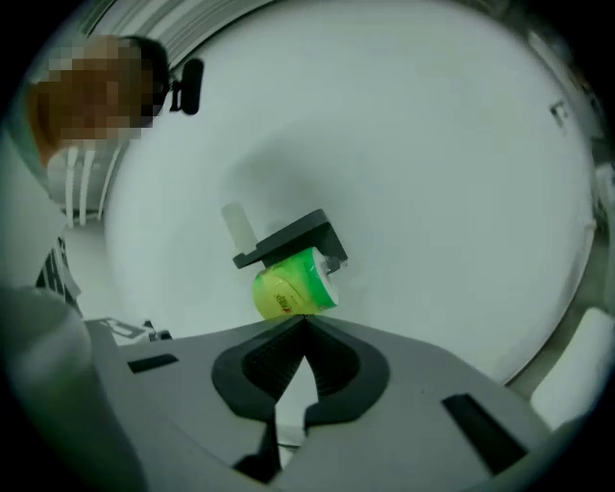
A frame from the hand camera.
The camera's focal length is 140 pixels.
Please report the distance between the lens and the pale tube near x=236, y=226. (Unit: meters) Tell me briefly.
Measured from the camera, the pale tube near x=236, y=226 is 0.236 m away.
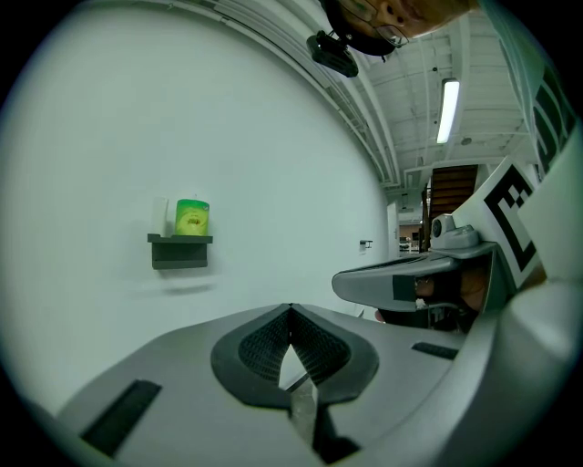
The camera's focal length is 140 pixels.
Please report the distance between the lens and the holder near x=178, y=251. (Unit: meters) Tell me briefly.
Measured from the camera, the holder near x=178, y=251 is 0.351 m away.
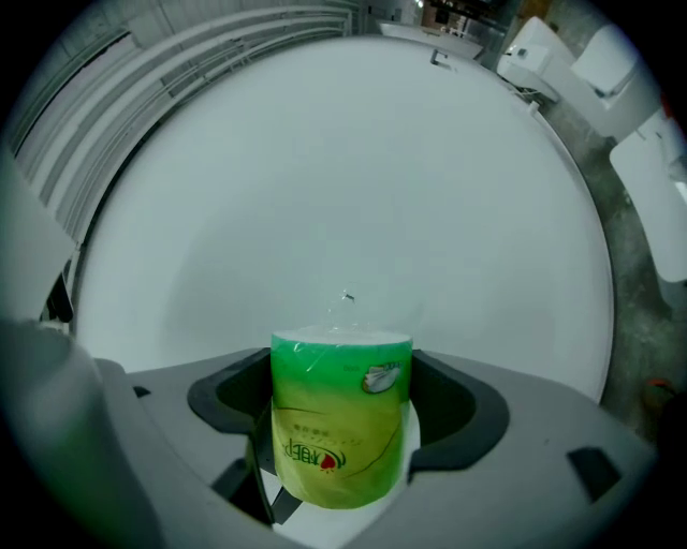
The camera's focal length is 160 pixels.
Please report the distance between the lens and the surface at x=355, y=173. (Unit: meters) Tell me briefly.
Measured from the camera, the surface at x=355, y=173 is 0.231 m away.
